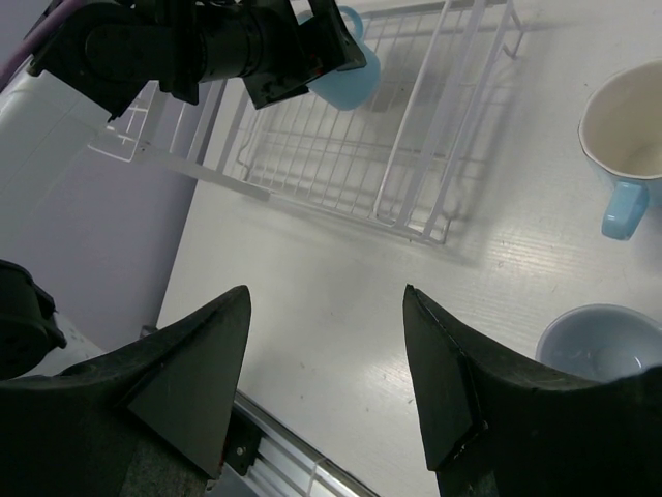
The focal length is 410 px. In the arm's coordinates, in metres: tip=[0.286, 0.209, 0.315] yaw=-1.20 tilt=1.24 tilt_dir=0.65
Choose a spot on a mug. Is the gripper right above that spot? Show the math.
Mug: pixel (622, 121)
Spot straight below the gripper: (540, 332)
Gap right in the picture ≈ 0.095 m
Gap up in the picture ≈ 0.144 m
Picture right, in the arm's axes = (cos(yaw), sin(yaw)) = (cos(-1.20), sin(-1.20)) = (0.362, -0.932)
Picture up, in the arm's axes = (-sin(yaw), cos(yaw)) = (0.932, 0.362)
Move = gap right · picture right + gap up · picture up = 0.095 · (0.362, -0.932) + 0.144 · (0.932, 0.362) = (0.169, -0.036) m
New position = tip + move = (0.286, 0.209) + (0.169, -0.036) = (0.455, 0.173) m
Distance to move = √(0.169² + (-0.036)²) = 0.173 m
Lined up (within 0.02 m)? 0.173 ≥ 0.02, so no
